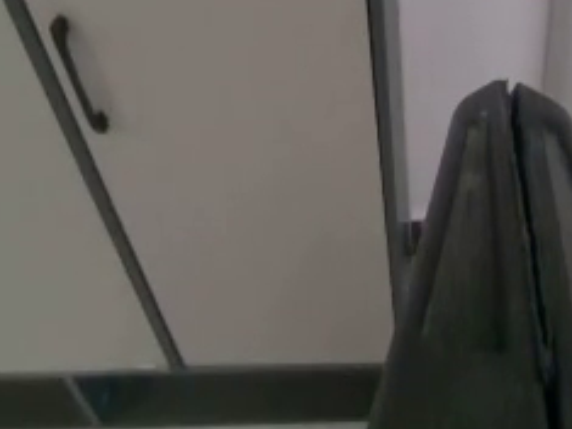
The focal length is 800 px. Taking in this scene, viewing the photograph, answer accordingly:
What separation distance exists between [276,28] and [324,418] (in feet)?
1.797

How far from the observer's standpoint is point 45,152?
66.1cm

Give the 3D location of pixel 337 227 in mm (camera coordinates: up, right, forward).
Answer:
(-11, 47, 701)

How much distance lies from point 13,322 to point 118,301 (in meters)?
0.111

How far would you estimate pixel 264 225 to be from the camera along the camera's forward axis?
70.6 cm

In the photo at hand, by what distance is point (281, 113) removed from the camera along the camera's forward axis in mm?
609

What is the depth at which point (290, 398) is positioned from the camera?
36.86 inches

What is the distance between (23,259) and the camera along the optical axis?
0.765 meters

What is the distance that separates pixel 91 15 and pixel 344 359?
17.88 inches

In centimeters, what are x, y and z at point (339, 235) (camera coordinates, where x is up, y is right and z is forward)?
(-1.8, 5.0, 70.9)

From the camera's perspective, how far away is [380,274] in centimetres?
74.5

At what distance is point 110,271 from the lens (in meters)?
0.770

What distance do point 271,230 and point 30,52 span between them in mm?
243

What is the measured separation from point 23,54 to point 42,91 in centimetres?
3.3

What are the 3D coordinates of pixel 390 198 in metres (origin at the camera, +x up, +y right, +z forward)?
(0.014, 0.091, 0.674)

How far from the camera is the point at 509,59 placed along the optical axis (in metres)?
0.855

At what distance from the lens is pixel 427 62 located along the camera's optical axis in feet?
2.864
